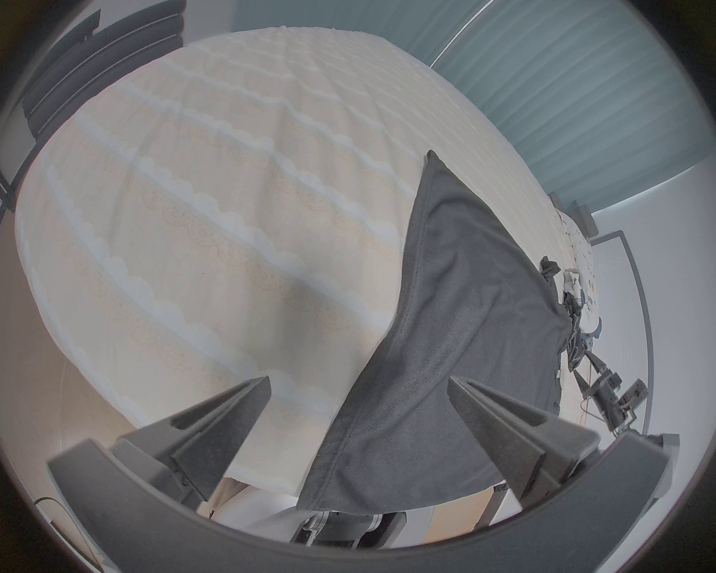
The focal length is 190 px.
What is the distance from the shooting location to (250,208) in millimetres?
131

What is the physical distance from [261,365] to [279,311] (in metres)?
0.038

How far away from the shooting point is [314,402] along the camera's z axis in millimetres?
121

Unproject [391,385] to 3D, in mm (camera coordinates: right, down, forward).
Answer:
(26, 75, 136)

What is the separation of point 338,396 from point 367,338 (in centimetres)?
4.9

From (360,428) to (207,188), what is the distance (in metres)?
0.216

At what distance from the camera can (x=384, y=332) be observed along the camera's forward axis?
156 millimetres

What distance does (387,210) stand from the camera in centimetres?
18.9

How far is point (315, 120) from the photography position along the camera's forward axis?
0.181 meters

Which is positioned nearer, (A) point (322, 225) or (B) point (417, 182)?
(A) point (322, 225)

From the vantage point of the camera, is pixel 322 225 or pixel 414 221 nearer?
pixel 322 225

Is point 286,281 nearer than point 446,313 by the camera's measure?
Yes

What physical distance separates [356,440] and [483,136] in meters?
0.849

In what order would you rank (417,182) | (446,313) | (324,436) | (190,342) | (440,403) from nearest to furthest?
(190,342) < (324,436) < (440,403) < (446,313) < (417,182)

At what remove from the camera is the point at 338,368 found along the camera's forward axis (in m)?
0.135

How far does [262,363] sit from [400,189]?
216 mm

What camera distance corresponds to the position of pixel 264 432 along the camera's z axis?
0.334 ft

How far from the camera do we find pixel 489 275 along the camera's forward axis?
0.760 ft

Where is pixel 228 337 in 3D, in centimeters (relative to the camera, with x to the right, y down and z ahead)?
(-8.2, 3.3, 10.8)

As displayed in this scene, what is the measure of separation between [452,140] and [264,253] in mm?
447

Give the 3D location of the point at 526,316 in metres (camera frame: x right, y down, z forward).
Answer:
(0.297, 0.052, 0.270)

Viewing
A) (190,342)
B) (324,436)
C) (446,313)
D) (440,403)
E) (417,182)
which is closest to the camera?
(190,342)

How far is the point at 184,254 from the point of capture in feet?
0.342
